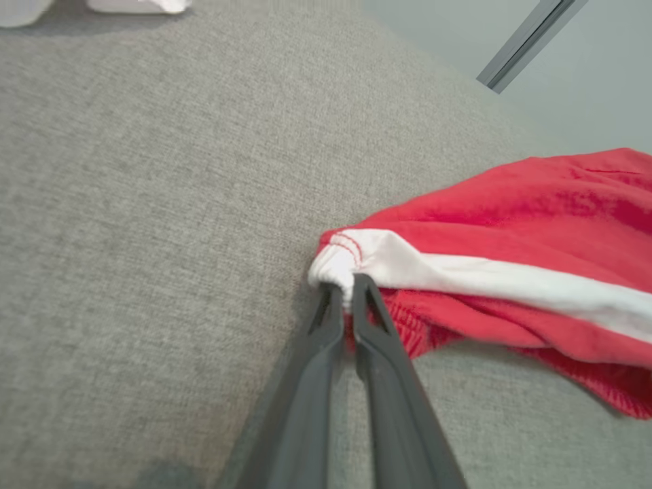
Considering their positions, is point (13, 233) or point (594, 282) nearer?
point (13, 233)

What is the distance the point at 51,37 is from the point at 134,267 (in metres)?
0.099

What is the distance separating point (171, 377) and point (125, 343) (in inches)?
0.59

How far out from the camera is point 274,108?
15.7 cm

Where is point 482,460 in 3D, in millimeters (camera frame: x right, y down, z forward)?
(58, 80, 113)

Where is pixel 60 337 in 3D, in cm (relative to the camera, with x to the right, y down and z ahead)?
(-6.6, 2.3, 8.5)

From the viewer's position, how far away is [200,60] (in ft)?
0.502

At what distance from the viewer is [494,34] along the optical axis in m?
0.573

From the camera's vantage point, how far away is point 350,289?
9.2 cm

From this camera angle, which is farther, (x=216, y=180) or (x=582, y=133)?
(x=582, y=133)

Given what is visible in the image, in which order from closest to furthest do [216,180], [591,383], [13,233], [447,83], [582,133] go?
[13,233], [216,180], [591,383], [447,83], [582,133]

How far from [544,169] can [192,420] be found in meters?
0.200

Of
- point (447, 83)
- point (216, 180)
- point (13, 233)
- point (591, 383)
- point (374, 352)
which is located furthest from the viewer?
point (447, 83)

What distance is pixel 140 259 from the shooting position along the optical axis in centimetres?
10.1

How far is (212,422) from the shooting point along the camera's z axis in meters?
0.089

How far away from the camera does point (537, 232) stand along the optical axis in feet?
0.496

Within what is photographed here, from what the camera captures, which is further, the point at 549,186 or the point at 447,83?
the point at 447,83

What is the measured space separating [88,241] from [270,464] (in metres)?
0.083

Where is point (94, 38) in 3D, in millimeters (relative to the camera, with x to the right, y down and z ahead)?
(-90, -80, 136)

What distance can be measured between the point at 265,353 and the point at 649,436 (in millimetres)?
215

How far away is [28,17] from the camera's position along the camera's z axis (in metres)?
0.123

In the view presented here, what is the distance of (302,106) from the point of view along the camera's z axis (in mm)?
166

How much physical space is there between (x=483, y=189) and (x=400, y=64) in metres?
0.149
